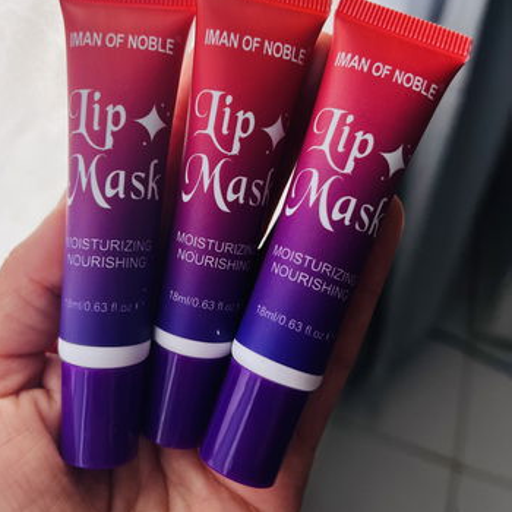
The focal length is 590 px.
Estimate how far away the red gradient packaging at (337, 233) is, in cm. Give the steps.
Opposite edges: (407, 14), (243, 486)
Real span ≈ 11.1 cm
Apparent span = √((407 - 243)² + (486 - 14)²) = 500 px
Depth = focal length · real span / apparent span = 590 · 11.1 / 500 = 13.1 cm
